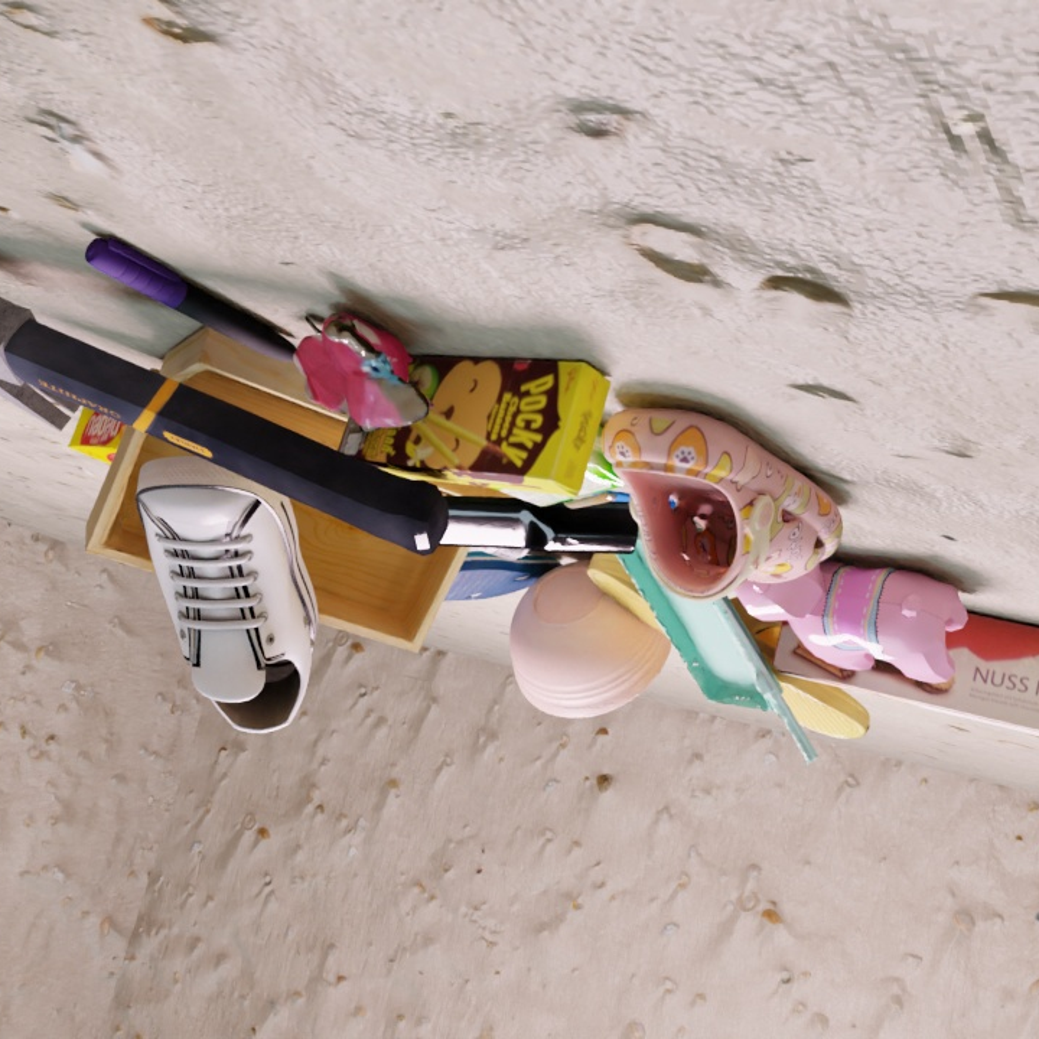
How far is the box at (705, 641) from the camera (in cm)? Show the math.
Edge pixels: (622, 555), (811, 760)
Actual size: about 20.4 cm
Size in the image = sqrt((811 - 622)^2 + (760 - 555)^2) = 279 px
Focal length: about 1320 px
Distance from the camera = focal length * actual size / size in the image = 1320 * 20.4 / 279 = 96.5 cm
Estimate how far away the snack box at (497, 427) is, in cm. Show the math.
Edge pixels: (363, 433), (587, 470)
Actual size: about 11.4 cm
Size in the image = sqrt((587 - 363)^2 + (470 - 433)^2) = 227 px
Distance from the camera = focal length * actual size / size in the image = 1320 * 11.4 / 227 = 66.3 cm
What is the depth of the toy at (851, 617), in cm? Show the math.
Edge pixels: (737, 589), (962, 629)
Actual size: about 15.1 cm
Size in the image = sqrt((962 - 737)^2 + (629 - 589)^2) = 229 px
Distance from the camera = focal length * actual size / size in the image = 1320 * 15.1 / 229 = 87.0 cm
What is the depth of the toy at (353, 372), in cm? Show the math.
Edge pixels: (301, 339), (428, 414)
Actual size: about 7.3 cm
Size in the image = sqrt((428 - 301)^2 + (414 - 339)^2) = 147 px
Distance from the camera = focal length * actual size / size in the image = 1320 * 7.3 / 147 = 65.6 cm
